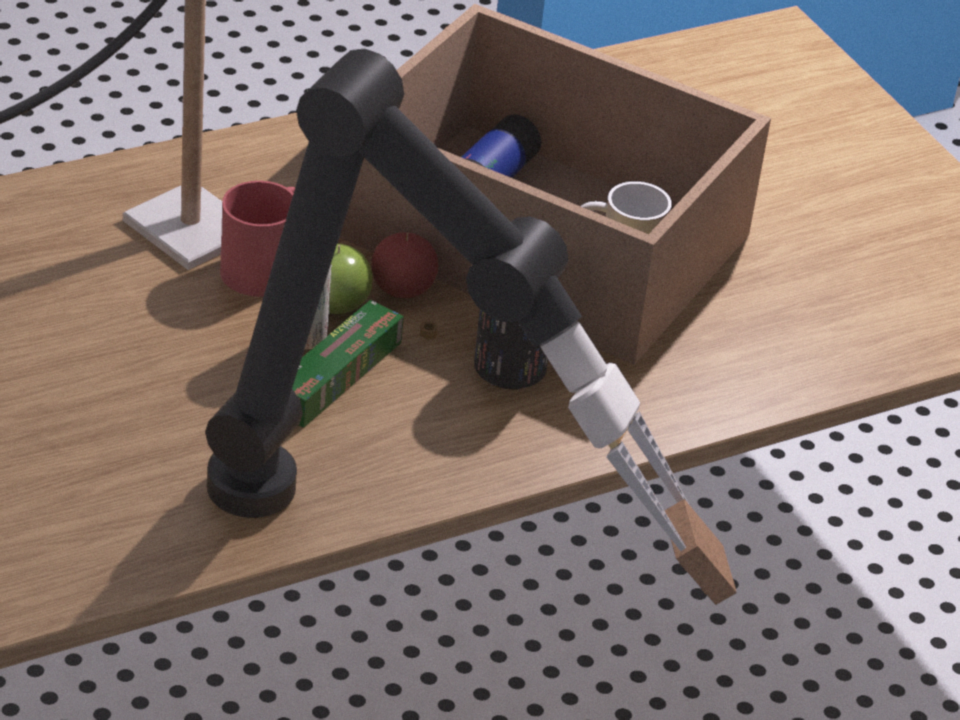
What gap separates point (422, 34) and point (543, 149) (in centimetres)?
156.1

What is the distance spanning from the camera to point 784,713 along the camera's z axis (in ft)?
11.73

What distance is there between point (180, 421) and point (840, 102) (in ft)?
3.47

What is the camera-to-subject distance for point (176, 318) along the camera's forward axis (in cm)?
297.6

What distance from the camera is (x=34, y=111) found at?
449.6 cm

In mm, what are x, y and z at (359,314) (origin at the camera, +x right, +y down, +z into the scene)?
(-134, -50, 2946)

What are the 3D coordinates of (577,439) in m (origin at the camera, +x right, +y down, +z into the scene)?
(0.106, 0.086, 2.877)

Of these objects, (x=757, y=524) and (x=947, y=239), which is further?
(x=757, y=524)

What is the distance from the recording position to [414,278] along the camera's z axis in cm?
299.7

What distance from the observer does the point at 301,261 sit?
251.7 cm

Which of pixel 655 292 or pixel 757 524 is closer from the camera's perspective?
pixel 655 292

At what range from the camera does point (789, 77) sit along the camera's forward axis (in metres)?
3.46

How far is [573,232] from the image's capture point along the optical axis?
292.5 centimetres

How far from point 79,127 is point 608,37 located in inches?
36.09

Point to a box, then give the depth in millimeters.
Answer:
[345,357], 2887 millimeters

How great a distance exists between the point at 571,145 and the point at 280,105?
1.42m

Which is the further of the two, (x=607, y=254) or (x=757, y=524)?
(x=757, y=524)

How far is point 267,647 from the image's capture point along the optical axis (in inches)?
141.18
